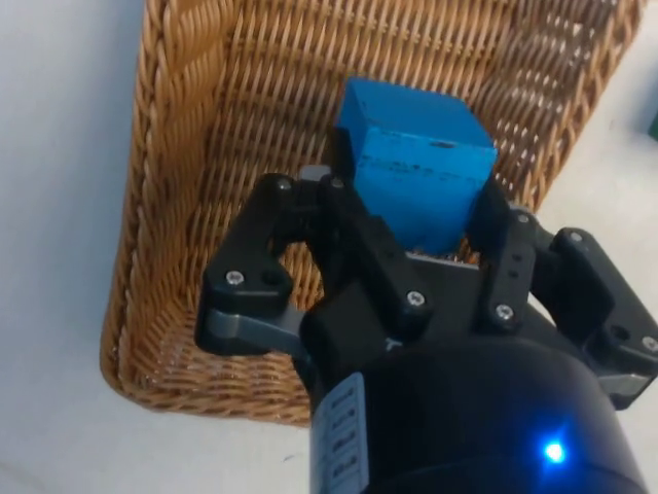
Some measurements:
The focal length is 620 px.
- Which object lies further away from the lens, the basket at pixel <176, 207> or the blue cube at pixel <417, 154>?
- The basket
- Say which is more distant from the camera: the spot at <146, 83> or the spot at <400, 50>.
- The spot at <400, 50>
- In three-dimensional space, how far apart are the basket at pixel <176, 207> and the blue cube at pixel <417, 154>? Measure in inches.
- Approximately 6.1 inches
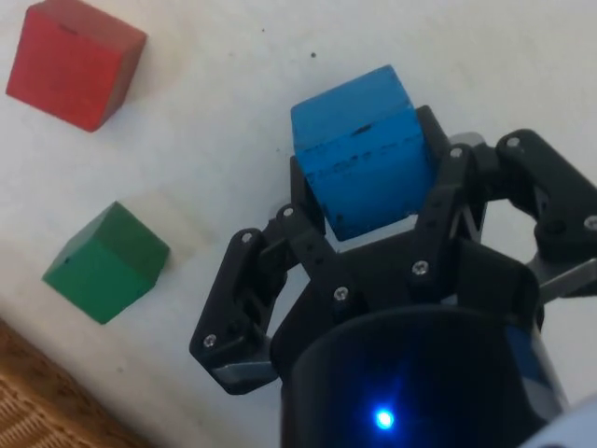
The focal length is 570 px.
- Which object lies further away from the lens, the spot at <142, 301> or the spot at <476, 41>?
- The spot at <142, 301>
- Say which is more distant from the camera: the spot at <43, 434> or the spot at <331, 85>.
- The spot at <43, 434>
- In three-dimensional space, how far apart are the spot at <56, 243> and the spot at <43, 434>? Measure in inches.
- Approximately 7.1 inches
